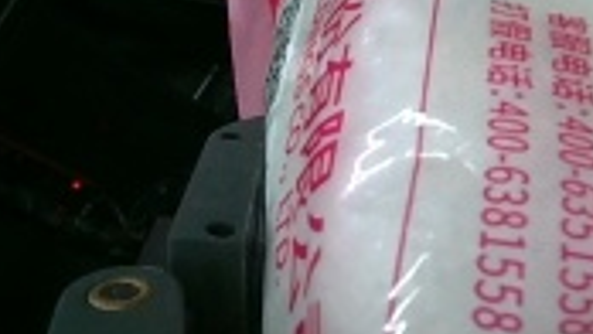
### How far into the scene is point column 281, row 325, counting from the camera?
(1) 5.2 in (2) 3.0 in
2

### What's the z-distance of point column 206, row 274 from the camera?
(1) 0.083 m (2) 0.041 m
1

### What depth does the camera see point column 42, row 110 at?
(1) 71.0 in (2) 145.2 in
1

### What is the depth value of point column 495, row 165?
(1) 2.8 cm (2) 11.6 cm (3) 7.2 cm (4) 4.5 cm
3

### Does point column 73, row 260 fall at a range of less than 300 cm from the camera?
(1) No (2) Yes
2

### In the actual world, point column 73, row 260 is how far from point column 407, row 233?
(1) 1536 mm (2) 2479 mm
1

